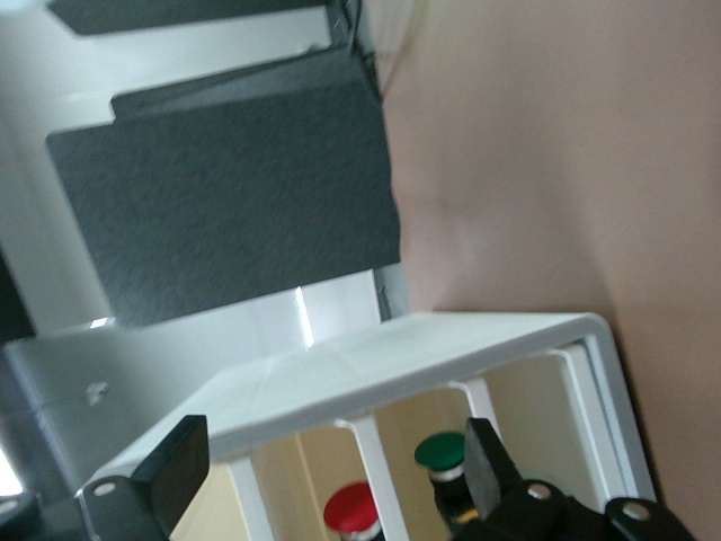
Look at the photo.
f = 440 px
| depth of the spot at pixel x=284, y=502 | 0.29 m |
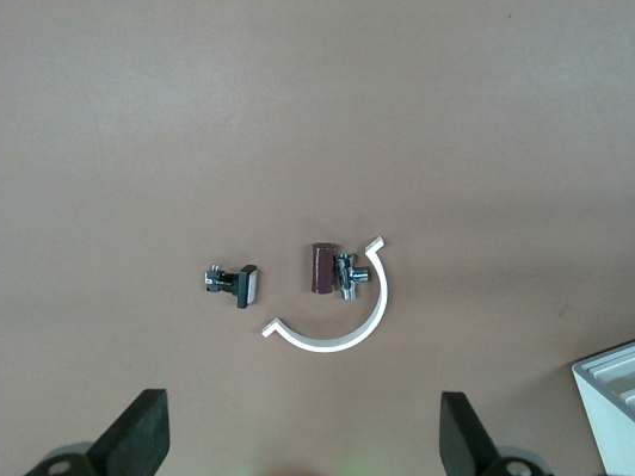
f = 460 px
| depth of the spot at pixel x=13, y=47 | 0.56 m |
